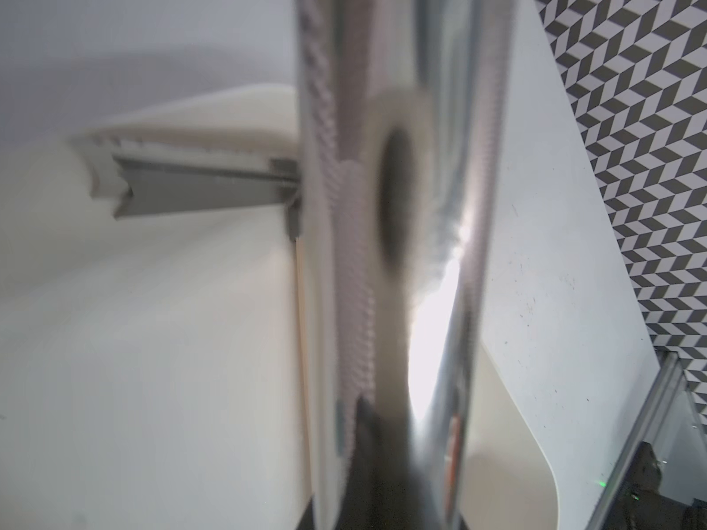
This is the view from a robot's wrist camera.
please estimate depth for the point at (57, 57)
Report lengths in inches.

7.5 in

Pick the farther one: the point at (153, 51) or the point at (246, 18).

the point at (246, 18)

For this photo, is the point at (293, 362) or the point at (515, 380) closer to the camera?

the point at (293, 362)

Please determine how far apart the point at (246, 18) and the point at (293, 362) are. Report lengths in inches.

10.4 in

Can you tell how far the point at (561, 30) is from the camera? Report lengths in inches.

19.1 in

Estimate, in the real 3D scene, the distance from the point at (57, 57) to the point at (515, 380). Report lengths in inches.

18.8 in

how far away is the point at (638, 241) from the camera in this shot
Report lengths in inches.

19.7 in

